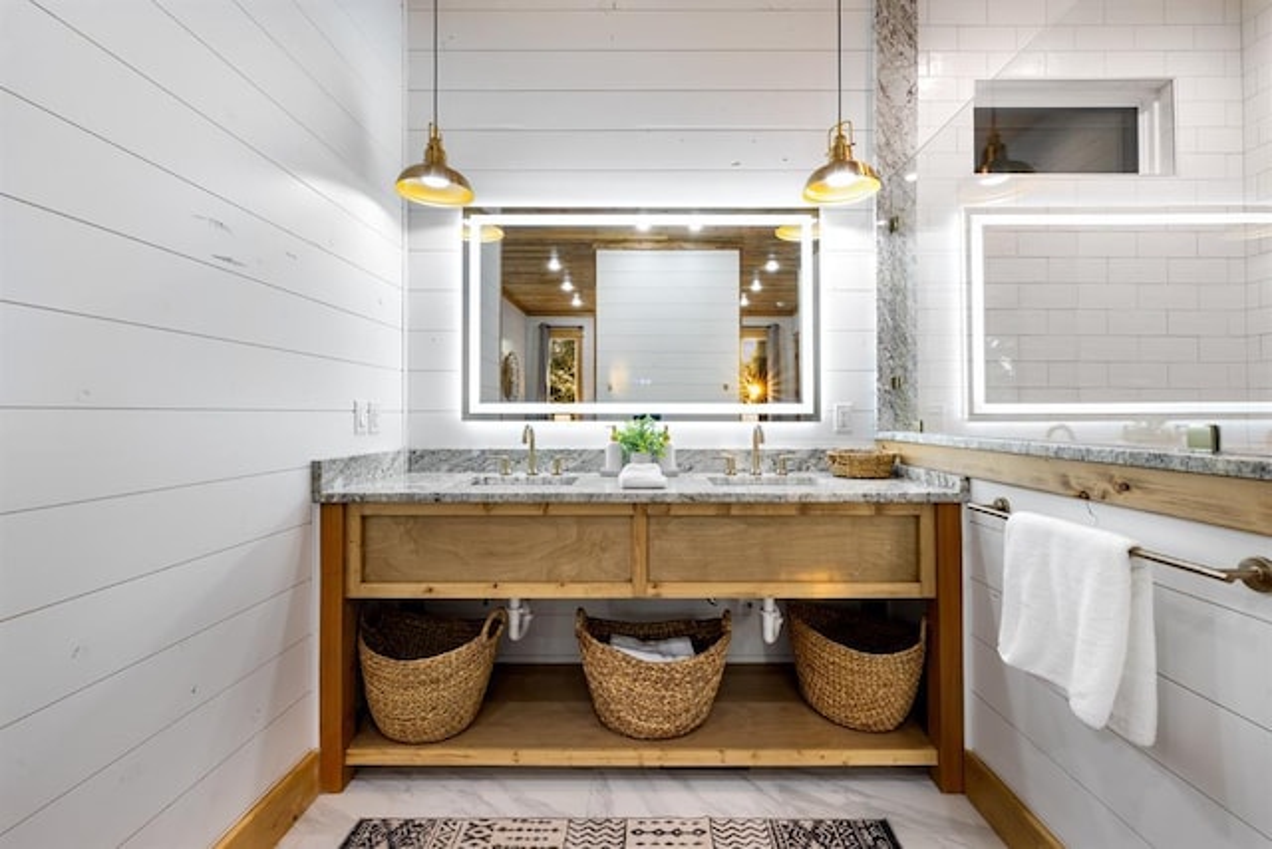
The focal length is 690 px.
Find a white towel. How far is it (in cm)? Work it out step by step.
Location: (1082, 621)
Edges: (1026, 513), (1145, 744)
Size in the image = sqrt((1145 - 1026)^2 + (744 - 513)^2) = 260 px
Real size ≈ 50.6 cm
Distance = focal length * real size / size in the image = 690 * 50.6 / 260 = 134.3 cm
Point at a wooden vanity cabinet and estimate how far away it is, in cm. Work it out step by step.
Location: (642, 569)
Edges: (320, 623), (958, 623)
Size in the image = 958 - 320 = 638 px
Real size ≈ 178.9 cm
Distance = focal length * real size / size in the image = 690 * 178.9 / 638 = 193.5 cm
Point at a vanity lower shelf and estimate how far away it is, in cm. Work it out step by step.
Location: (579, 740)
Edges: (360, 728), (933, 744)
Size in the image = sqrt((933 - 360)^2 + (744 - 728)^2) = 573 px
Real size ≈ 166.2 cm
Distance = focal length * real size / size in the image = 690 * 166.2 / 573 = 200.1 cm
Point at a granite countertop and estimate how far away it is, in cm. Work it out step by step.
Location: (613, 492)
Edges: (315, 492), (964, 492)
Size in the image = 964 - 315 = 649 px
Real size ≈ 188.3 cm
Distance = focal length * real size / size in the image = 690 * 188.3 / 649 = 200.2 cm
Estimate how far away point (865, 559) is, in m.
1.934
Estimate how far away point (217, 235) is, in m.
1.532
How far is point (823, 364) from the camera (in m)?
2.513
